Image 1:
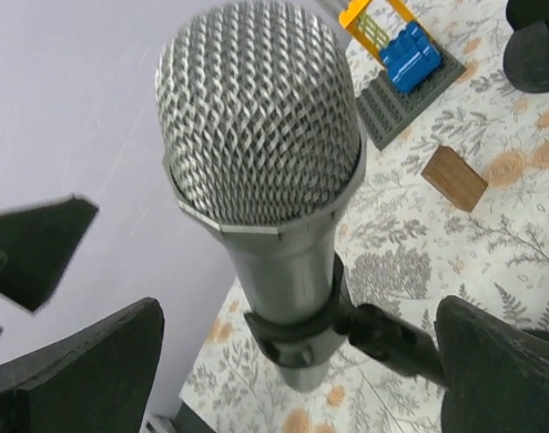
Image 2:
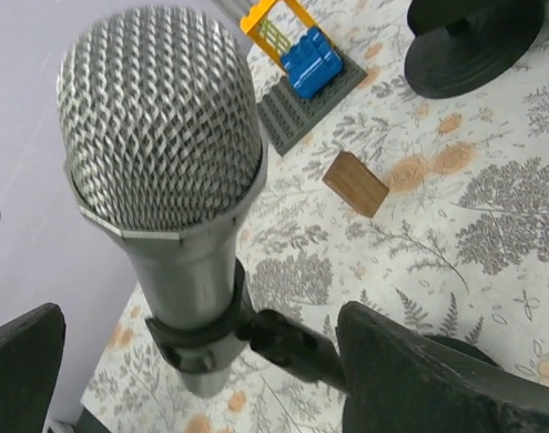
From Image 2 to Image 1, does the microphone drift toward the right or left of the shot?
right

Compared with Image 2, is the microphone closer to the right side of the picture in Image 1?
yes

